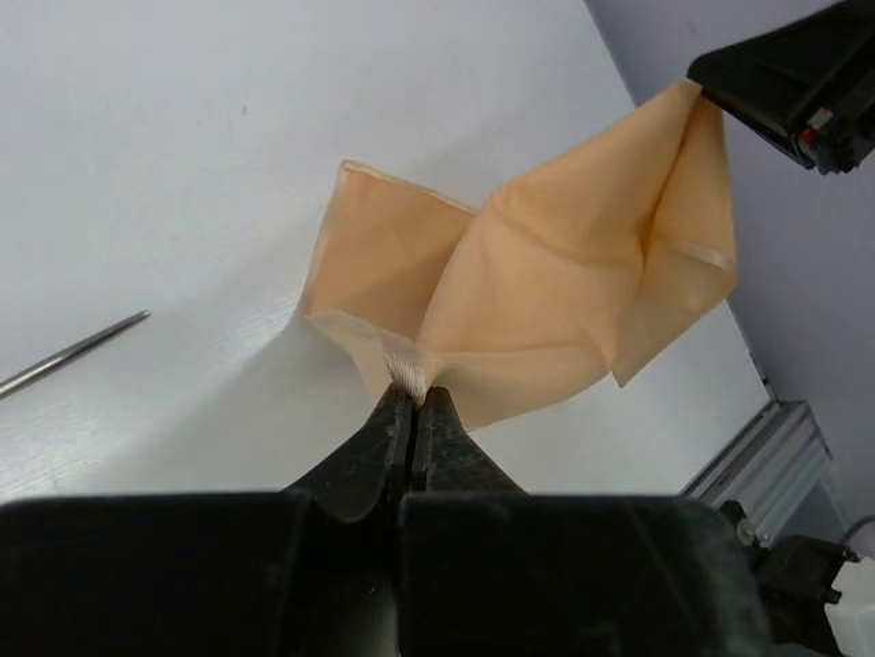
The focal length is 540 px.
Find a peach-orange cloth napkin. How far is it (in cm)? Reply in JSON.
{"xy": [509, 304], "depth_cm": 24.5}
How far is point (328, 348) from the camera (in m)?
0.422
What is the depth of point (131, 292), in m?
0.364
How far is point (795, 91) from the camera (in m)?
0.275
